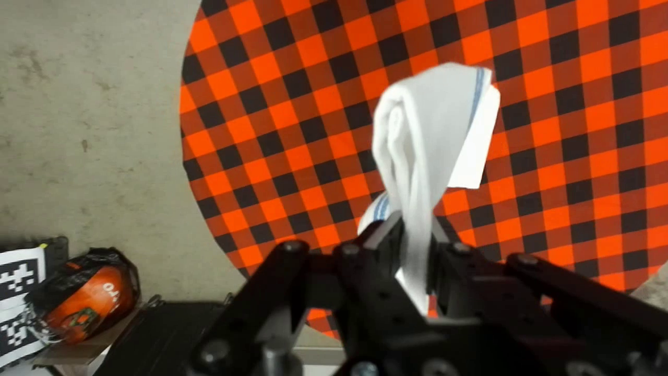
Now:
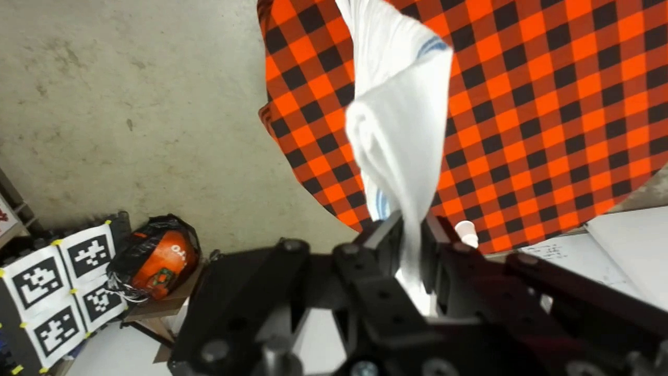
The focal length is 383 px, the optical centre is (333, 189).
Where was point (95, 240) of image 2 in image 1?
[24, 263]
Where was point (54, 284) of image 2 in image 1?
out of view
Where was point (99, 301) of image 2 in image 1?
[15, 333]
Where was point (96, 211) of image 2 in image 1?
[34, 231]
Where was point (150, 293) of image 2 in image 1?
[63, 335]
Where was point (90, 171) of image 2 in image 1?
[34, 188]
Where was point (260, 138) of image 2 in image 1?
hidden
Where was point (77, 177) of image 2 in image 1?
[20, 192]
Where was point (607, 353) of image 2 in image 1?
on the gripper
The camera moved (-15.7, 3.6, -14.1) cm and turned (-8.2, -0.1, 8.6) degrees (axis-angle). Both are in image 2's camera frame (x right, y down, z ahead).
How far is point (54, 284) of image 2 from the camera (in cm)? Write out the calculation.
Same point in image 1: out of view, so can't triangulate
Depth by eye ≈ 192.0 cm
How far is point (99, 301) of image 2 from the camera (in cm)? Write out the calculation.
Same point in image 1: (15, 333)
Lens distortion: small
Corrected for the turn = (15, 333) rotated by (8.2, 0.1, -8.6) degrees = (52, 316)
Shift in x = 52 - 99 = -47 px
Pixels from centre = 52 - 333 = -281 px
Depth = (focal length * move right - pixels from centre * move ahead) / shift = (383 * (-15.7) - (-281) * (-14.1)) / (-47) = (-6013.1 - 3962.1) / (-47) = -9975.2 / (-47) = 212.2 cm
